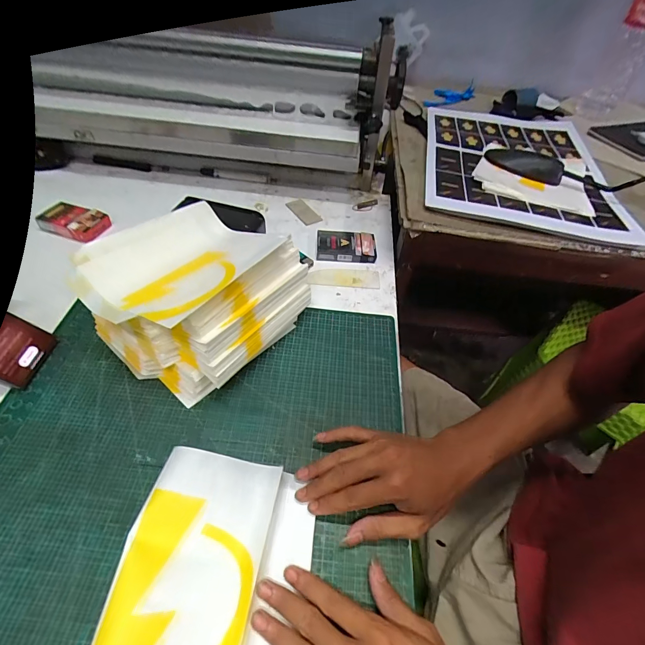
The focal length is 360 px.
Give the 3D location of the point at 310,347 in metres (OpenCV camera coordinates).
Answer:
(-0.017, 0.033, 0.478)

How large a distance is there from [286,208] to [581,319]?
735 millimetres

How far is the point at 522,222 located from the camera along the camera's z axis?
547 millimetres

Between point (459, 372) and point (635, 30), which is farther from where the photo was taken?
point (459, 372)

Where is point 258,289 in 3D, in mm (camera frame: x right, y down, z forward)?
(-76, -39, 425)

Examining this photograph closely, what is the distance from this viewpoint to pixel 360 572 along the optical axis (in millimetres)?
317

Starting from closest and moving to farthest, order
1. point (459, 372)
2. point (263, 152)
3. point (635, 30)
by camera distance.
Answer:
point (263, 152), point (635, 30), point (459, 372)

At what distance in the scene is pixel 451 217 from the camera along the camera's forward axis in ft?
1.806

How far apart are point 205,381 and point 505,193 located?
1.799 ft

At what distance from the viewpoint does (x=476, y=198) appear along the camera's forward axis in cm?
57.9

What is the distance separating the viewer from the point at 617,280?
1.939ft

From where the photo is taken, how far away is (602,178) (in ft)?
2.460

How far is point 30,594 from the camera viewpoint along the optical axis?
0.961 feet

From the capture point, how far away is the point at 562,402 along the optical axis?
0.374 metres

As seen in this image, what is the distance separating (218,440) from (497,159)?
0.686m

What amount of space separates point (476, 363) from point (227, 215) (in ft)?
3.893

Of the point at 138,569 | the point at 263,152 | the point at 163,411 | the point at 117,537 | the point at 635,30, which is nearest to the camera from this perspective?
the point at 138,569

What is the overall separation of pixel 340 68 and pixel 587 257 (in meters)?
0.559

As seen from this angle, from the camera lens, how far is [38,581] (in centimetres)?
29.9

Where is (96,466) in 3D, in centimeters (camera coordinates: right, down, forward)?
(-22.8, 14.5, 36.3)

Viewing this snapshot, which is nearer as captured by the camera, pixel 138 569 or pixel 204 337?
pixel 138 569

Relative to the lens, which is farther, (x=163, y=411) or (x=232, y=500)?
(x=163, y=411)

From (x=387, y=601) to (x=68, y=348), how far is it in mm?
447
